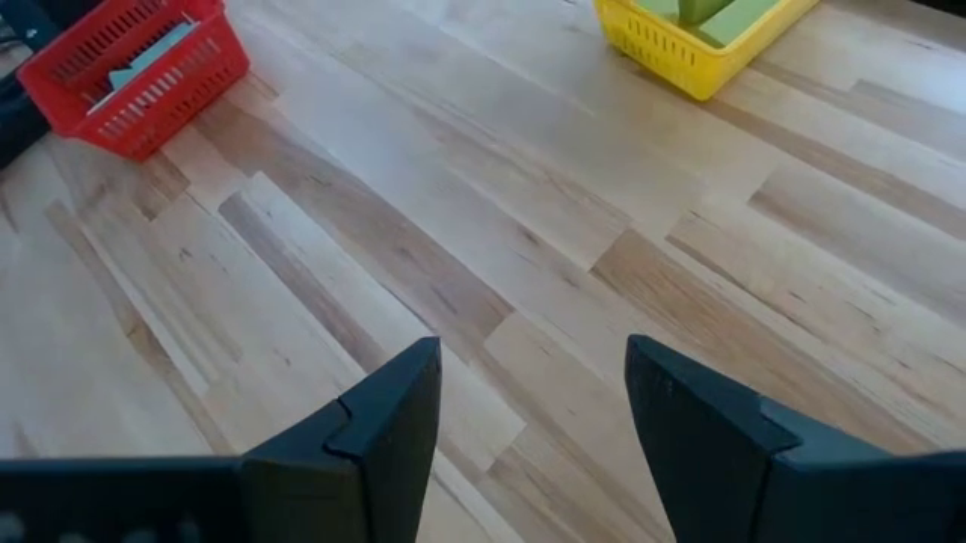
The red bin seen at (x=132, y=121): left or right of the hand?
Left.
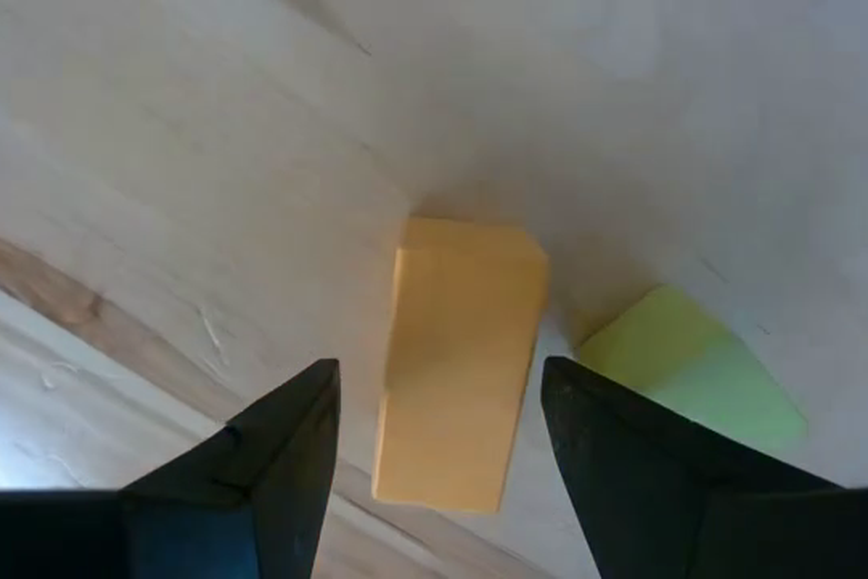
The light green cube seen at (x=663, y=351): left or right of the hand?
Right.
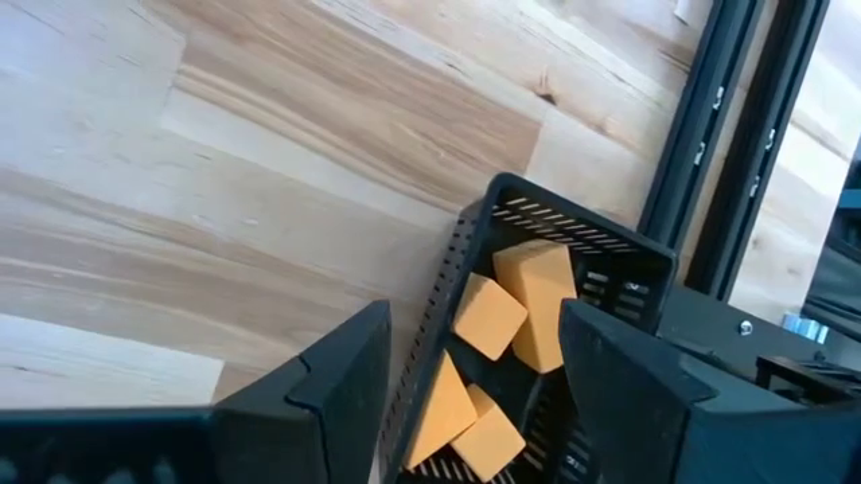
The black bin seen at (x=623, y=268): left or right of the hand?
Right.
